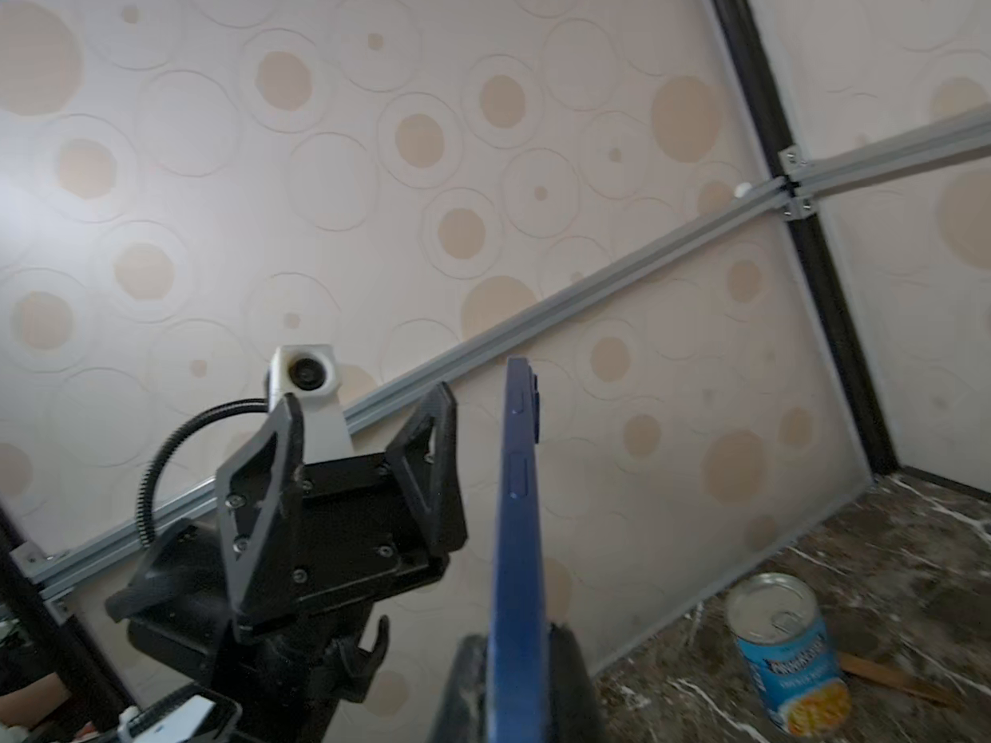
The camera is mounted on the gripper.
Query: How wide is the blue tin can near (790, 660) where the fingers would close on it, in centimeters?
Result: About 8 centimeters.
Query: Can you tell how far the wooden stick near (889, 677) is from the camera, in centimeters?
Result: The camera is 52 centimeters from the wooden stick near (889, 677).
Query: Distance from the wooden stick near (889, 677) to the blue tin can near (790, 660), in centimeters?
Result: It comes to 13 centimeters.
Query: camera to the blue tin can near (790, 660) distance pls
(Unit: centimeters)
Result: 48 centimeters or so.
